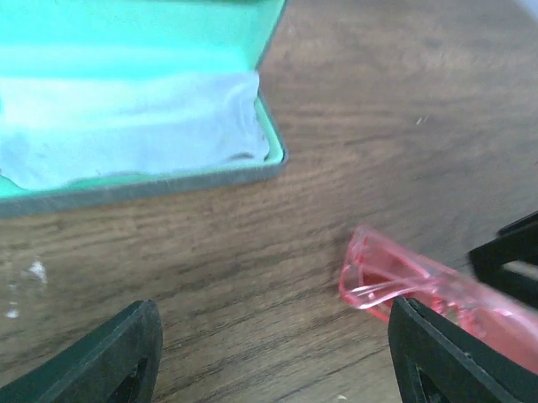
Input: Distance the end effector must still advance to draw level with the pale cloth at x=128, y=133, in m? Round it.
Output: 0.11 m
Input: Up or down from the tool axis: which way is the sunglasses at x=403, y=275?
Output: down
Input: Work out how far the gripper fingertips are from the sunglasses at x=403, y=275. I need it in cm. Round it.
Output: 13 cm
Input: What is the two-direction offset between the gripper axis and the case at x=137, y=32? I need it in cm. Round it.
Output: left by 7 cm; up by 7 cm
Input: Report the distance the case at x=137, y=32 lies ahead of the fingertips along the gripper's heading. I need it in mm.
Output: 126 mm
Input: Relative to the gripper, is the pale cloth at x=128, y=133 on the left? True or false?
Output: true
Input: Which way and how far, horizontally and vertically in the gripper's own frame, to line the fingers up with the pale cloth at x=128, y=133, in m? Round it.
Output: left by 0.08 m; up by 0.02 m
